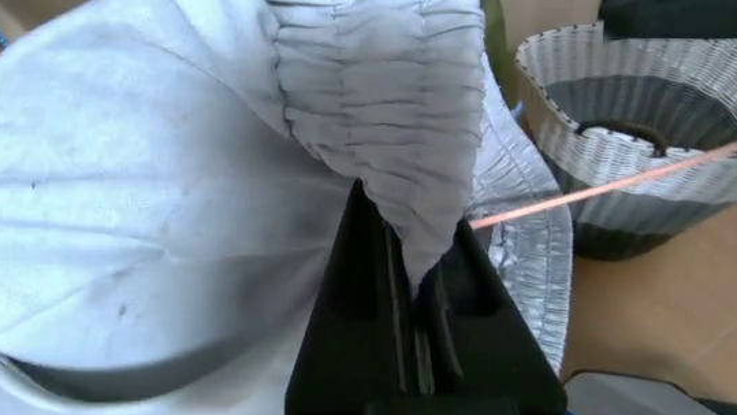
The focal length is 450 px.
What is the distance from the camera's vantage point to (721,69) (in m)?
0.90

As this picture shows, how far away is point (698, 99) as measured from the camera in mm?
972

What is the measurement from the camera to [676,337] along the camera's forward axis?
3.177 ft

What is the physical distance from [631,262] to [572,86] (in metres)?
0.45

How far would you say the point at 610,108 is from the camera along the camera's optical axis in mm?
1056

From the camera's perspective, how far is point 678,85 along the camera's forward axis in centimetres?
96.4

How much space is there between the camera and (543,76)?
3.207 feet

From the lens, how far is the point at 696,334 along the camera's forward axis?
96.5 cm

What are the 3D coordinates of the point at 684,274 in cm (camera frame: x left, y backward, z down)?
(-74.4, -103.9, 15.8)

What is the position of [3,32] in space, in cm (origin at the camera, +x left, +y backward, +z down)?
(45.6, -54.2, -21.9)

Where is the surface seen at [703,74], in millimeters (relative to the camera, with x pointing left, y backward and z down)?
(-703, -921, -279)

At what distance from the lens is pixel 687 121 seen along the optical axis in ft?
3.37

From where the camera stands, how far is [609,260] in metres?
1.07
